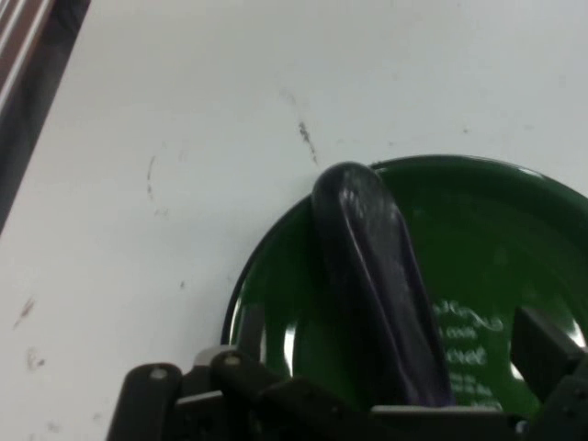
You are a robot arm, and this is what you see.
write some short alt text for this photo a dark purple eggplant rests in a shiny green dish beneath a black robot gripper.
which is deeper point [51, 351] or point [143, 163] point [143, 163]
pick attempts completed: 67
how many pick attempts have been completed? 67 attempts
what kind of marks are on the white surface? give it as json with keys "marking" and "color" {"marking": "scattered scuffs and smudges", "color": "dark grey"}
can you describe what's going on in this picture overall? a long dark purple eggplant is lying in a round green dish on a scuffed white surface. black gripper parts show along the bottom edge, reaching over the dish.
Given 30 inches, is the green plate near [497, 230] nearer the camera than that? yes
